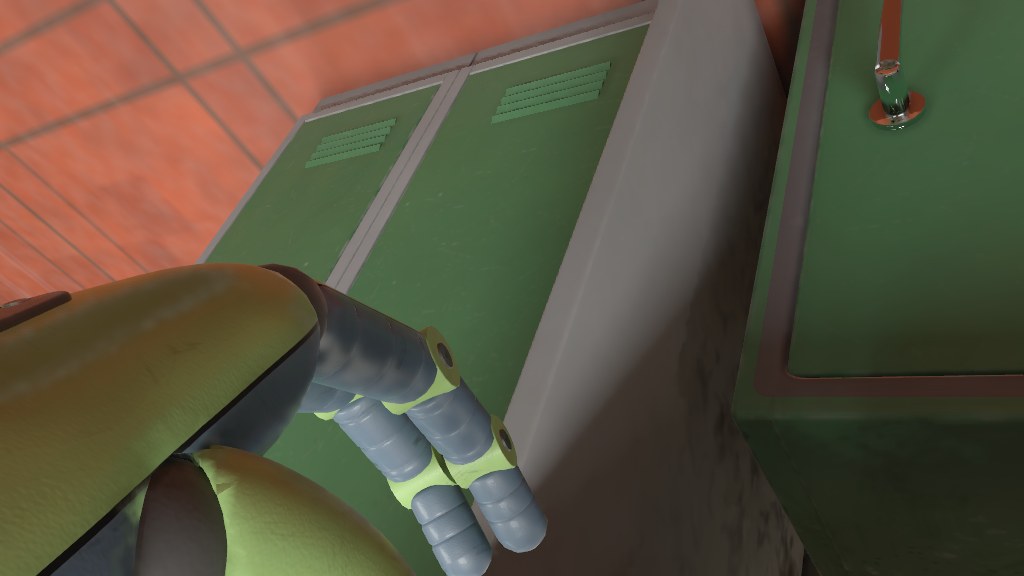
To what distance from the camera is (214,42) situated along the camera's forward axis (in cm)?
119.1

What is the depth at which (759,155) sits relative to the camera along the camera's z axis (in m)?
0.840

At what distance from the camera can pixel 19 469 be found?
0.062 metres

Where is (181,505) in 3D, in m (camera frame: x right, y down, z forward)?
(-0.031, 0.020, 0.075)

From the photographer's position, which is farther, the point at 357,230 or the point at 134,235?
the point at 134,235

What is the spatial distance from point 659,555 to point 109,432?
1.768 feet

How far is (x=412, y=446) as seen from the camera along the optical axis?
7.92 inches

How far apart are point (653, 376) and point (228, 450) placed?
0.513 metres

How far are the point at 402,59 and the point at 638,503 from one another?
30.02 inches

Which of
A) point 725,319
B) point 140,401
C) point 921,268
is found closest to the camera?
point 140,401

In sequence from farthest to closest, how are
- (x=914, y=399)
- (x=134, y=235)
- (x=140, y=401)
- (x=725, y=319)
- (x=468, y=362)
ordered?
(x=134, y=235) > (x=725, y=319) > (x=468, y=362) > (x=914, y=399) > (x=140, y=401)

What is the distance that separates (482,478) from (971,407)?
1.152 ft

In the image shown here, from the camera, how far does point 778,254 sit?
0.575 meters

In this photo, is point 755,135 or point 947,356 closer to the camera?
point 947,356

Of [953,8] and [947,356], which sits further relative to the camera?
[953,8]

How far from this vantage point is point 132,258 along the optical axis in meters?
1.822

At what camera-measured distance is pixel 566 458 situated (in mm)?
468

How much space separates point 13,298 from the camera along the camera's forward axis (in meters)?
2.244

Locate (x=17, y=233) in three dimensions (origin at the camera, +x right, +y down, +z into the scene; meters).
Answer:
(-1.184, -0.130, 1.911)

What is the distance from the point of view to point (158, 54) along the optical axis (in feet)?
4.107

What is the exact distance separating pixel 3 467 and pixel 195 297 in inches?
1.55

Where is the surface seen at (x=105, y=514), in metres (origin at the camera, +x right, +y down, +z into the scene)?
(-0.034, 0.019, 0.066)

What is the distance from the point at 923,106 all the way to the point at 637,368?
295 millimetres
